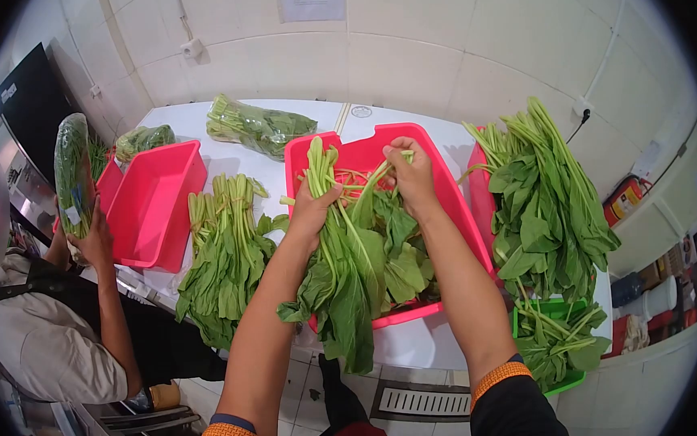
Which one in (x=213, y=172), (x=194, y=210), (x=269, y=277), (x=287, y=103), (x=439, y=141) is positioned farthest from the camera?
(x=287, y=103)

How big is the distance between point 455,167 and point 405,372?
1118 mm

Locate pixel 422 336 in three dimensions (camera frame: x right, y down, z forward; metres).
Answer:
(0.164, 0.259, 0.484)

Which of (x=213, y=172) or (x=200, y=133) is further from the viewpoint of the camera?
(x=200, y=133)

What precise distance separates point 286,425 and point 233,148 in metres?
1.46

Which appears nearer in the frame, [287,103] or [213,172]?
[213,172]

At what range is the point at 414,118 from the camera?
87.1cm

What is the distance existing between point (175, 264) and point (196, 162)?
29.0 centimetres

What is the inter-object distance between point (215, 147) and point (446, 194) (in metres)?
0.76

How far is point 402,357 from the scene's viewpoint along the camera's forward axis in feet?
1.53

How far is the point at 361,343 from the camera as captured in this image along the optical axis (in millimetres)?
334

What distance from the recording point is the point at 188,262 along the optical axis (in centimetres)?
56.8

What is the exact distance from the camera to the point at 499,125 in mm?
582

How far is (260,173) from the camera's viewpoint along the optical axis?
0.71 metres

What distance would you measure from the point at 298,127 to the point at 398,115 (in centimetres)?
40.9

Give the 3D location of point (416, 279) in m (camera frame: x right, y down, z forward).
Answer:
(0.132, 0.118, 0.459)

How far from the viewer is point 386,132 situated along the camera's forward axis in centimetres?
57.8

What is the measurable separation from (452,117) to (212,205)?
936 mm

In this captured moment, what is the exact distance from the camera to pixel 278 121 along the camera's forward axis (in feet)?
2.13

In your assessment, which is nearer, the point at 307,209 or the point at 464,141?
the point at 307,209

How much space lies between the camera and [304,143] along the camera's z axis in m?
0.56

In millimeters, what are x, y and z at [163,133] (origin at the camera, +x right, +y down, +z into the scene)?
(-632, -295, 642)

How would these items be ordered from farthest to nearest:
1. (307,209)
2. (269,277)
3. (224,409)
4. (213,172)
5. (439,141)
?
(439,141) > (213,172) > (307,209) > (269,277) > (224,409)
